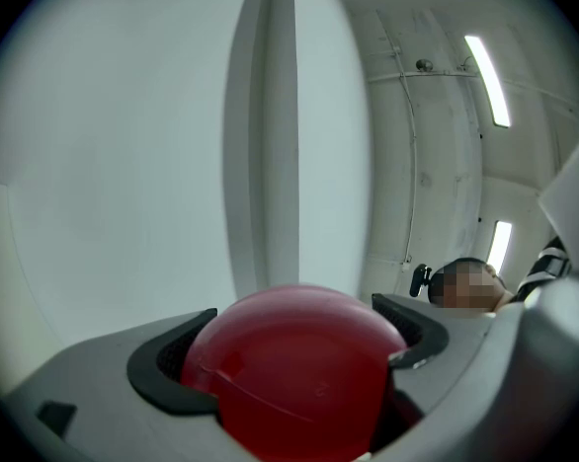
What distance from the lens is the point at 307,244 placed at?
1.590 feet

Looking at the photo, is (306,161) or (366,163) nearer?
(306,161)

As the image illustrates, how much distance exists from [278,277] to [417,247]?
6.354 feet

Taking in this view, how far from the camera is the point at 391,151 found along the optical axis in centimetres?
134.3

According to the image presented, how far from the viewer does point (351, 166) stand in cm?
76.9

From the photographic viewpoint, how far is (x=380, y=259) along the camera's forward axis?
1.609 m

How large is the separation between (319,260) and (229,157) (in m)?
0.480

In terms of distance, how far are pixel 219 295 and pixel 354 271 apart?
3.647 feet

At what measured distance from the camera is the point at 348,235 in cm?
87.2

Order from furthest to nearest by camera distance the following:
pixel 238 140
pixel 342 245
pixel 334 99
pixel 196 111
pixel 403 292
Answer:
pixel 403 292 → pixel 342 245 → pixel 334 99 → pixel 238 140 → pixel 196 111

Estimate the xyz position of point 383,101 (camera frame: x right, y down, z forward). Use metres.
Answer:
(1.095, -1.514, 1.208)

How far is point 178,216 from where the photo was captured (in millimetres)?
312

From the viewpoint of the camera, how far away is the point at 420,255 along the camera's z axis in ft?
5.008

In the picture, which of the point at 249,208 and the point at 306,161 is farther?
the point at 249,208

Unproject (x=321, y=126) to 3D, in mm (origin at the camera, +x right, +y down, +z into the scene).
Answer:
(113, -371, 457)

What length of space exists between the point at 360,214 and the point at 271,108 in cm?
96.1

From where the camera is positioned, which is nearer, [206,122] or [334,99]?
[206,122]

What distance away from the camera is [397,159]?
1.327m

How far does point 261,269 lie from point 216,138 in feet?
1.519

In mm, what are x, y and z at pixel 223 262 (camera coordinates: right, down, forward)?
(-200, 96, 431)

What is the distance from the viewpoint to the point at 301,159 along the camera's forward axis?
392 mm

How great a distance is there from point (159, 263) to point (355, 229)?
3.506 ft

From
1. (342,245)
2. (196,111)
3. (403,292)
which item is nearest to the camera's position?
(196,111)
